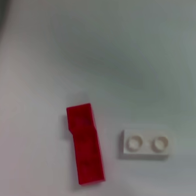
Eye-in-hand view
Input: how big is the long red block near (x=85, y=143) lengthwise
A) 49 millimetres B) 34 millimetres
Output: A
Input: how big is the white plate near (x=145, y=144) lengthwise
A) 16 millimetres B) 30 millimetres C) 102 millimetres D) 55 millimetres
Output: B
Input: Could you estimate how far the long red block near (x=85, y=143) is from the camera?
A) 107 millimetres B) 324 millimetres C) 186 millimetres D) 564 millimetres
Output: C
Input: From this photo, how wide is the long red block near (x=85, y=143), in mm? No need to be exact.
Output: 16 millimetres
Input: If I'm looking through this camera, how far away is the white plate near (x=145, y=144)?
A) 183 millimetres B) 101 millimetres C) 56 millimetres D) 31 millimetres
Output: A
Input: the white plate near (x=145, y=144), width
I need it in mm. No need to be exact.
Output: 15 millimetres
